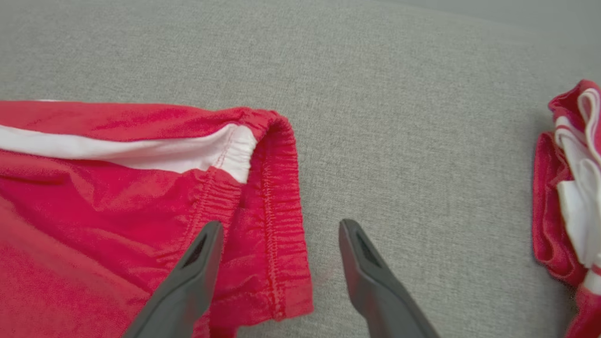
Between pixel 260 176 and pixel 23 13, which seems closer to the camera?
pixel 260 176

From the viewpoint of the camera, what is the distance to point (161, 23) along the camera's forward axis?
10.36 inches

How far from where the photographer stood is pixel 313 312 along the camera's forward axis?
135 mm

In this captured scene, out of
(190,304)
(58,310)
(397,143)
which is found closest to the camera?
(190,304)

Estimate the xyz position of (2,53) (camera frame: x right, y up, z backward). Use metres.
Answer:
(-0.264, 0.104, -0.236)

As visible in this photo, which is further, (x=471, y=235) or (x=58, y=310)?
(x=471, y=235)

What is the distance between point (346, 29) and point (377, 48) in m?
0.036

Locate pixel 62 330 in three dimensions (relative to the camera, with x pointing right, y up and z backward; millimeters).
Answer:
(-115, -78, -119)

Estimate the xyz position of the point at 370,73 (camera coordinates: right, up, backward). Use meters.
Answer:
(0.052, 0.072, -0.232)

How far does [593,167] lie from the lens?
0.155 m

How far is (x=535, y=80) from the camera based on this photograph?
0.804ft

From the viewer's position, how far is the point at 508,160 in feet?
0.637

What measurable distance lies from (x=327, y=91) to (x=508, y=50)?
0.173 metres

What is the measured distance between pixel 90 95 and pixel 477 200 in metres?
0.272

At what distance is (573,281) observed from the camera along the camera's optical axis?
143mm

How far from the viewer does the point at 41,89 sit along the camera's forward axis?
20.9 centimetres

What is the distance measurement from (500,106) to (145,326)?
25.5 cm

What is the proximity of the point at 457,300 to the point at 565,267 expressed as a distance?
59 mm

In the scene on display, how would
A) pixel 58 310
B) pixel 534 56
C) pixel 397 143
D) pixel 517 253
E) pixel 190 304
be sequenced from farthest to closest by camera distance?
1. pixel 534 56
2. pixel 397 143
3. pixel 517 253
4. pixel 58 310
5. pixel 190 304

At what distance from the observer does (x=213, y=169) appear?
13.7 cm

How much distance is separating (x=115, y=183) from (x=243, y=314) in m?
0.101

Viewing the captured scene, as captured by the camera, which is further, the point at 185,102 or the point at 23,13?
the point at 23,13

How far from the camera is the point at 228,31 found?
259 millimetres
